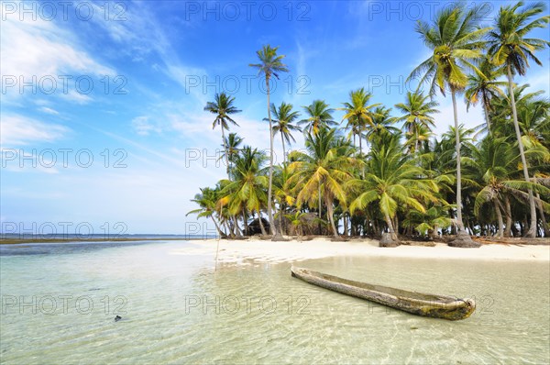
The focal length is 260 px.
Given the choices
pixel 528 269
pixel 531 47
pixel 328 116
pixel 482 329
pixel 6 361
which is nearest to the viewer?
pixel 6 361

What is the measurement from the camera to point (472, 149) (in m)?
21.8

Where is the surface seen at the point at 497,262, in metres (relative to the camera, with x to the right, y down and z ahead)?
(11.01, 3.97, 12.92)

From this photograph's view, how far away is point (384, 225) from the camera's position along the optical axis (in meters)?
27.4

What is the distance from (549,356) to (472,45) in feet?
78.2

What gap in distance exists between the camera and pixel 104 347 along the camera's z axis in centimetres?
406

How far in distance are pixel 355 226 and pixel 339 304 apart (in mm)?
26889

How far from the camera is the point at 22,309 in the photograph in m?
6.05

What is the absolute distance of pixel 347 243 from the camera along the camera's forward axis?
72.8 feet

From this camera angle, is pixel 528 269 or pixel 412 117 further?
pixel 412 117

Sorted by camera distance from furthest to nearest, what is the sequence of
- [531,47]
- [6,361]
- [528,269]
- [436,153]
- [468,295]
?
[436,153] → [531,47] → [528,269] → [468,295] → [6,361]

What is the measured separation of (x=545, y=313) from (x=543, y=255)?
12612mm

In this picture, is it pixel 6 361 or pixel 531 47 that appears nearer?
pixel 6 361

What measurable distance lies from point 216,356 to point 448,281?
8030mm

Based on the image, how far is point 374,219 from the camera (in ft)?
88.2

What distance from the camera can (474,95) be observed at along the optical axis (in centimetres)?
2433

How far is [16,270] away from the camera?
40.1 feet

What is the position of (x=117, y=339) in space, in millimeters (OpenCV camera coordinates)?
(-2605, 2605, 4324)

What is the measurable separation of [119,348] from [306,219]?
1047 inches

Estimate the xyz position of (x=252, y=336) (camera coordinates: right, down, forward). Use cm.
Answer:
(-38, 262, 445)

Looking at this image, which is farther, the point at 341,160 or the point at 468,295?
the point at 341,160

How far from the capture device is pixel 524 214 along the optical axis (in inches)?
936

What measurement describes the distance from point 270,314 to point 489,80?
92.1 ft
